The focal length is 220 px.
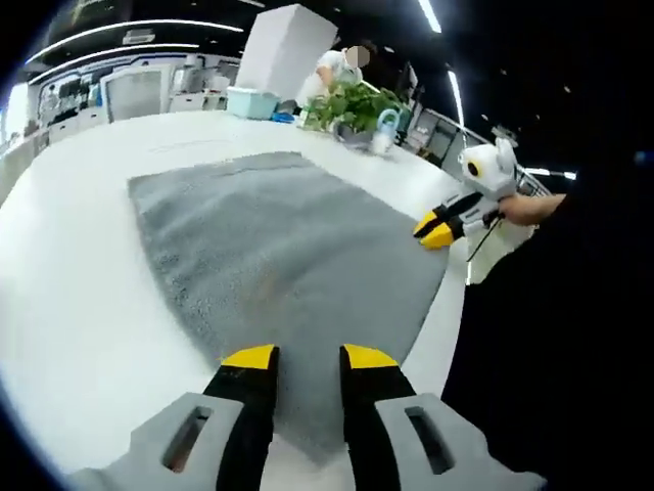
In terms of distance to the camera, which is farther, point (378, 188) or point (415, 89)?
point (415, 89)

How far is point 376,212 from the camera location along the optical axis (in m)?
0.327

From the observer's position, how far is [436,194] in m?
0.614

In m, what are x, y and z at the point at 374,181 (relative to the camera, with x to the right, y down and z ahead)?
(0.133, -0.156, 0.473)

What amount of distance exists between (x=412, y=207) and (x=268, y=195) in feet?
1.001

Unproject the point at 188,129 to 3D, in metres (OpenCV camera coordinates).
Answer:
(-0.370, -0.344, 0.475)

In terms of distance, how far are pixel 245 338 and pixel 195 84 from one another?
3.751 meters

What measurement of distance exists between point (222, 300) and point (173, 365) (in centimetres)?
5.9

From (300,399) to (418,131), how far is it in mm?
7417

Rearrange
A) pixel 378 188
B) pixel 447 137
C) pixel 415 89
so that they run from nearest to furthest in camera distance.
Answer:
pixel 378 188 → pixel 415 89 → pixel 447 137

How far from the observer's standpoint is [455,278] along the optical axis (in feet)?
0.839

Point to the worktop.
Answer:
[72, 297]

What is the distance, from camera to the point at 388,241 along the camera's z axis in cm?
26.6

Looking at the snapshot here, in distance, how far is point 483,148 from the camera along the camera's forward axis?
20.4cm

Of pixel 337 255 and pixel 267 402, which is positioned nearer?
pixel 267 402

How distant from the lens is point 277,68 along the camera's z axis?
7.972 ft

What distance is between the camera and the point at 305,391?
0.110m

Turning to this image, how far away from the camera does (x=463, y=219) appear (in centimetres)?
24.6
